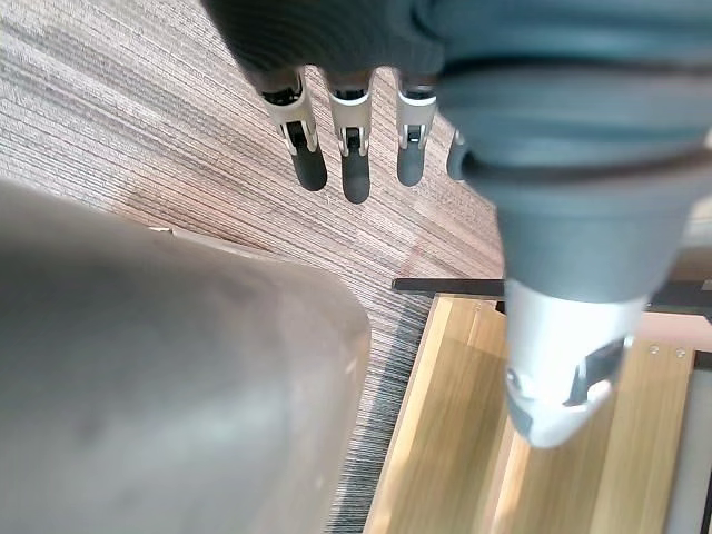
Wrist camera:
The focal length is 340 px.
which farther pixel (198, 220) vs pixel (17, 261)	Pixel (198, 220).
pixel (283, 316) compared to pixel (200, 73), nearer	Pixel (283, 316).
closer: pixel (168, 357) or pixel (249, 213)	Pixel (168, 357).
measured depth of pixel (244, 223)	467 mm.
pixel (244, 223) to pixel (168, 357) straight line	414 mm.
